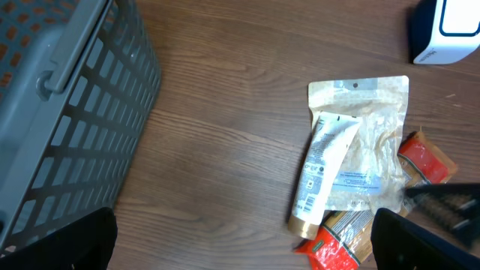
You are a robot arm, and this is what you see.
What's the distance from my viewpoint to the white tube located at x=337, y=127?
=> In this image, the depth of the white tube located at x=337, y=127 is roughly 40.7 centimetres.
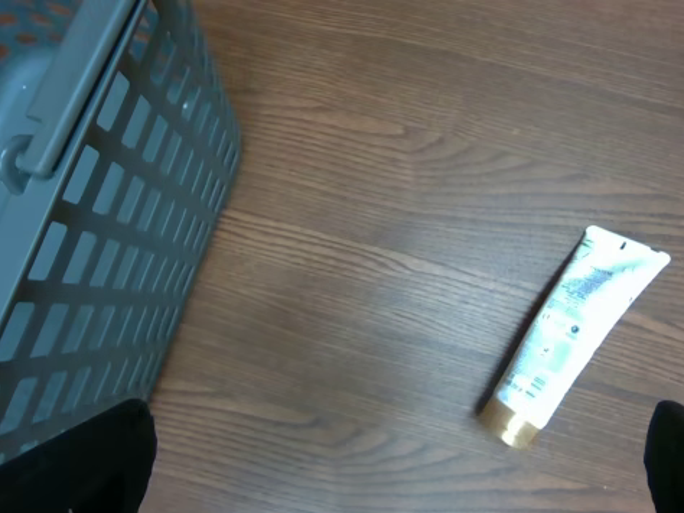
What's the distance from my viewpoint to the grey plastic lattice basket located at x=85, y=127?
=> In this image, the depth of the grey plastic lattice basket located at x=85, y=127 is roughly 19.0 centimetres.
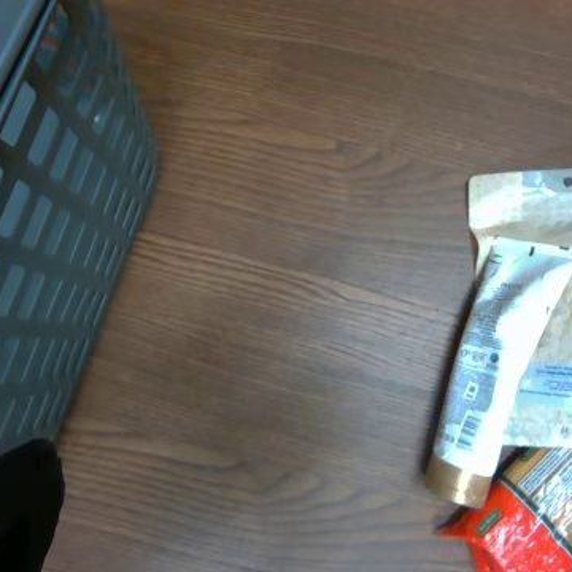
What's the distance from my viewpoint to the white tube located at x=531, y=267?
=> In this image, the depth of the white tube located at x=531, y=267 is roughly 40.9 centimetres.
